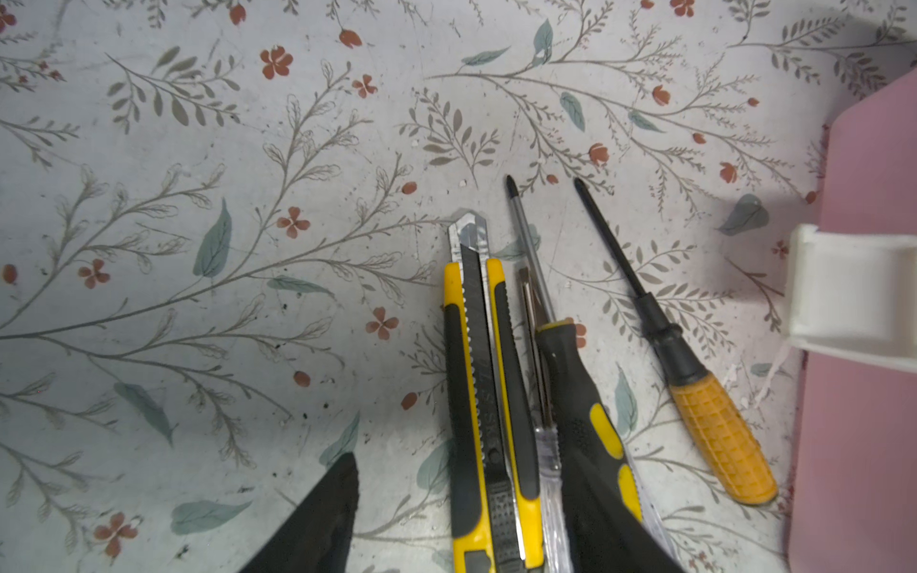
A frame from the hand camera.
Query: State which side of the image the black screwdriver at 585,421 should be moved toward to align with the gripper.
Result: Left.
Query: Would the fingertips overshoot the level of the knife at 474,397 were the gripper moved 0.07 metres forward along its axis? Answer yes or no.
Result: Yes.
